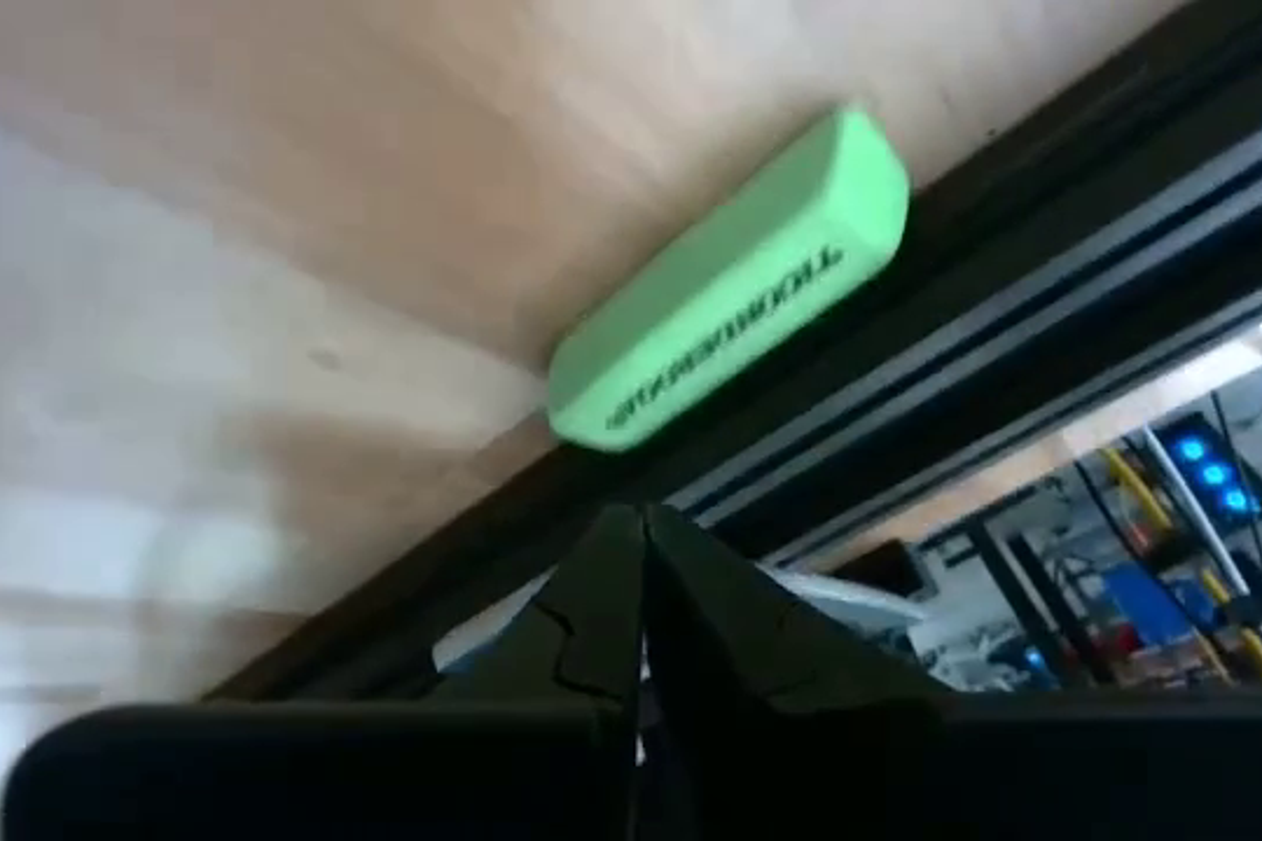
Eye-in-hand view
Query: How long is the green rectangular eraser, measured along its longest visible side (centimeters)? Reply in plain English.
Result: Approximately 6.0 centimetres.
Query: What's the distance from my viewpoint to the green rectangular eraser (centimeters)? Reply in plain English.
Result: Approximately 9.6 centimetres.
